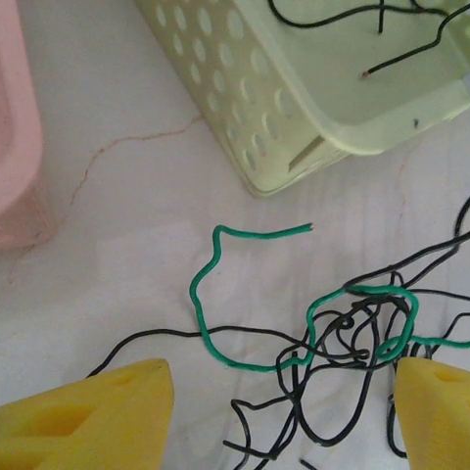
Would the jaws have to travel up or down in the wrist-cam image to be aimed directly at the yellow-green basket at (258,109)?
up
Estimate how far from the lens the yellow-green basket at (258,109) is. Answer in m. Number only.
0.134
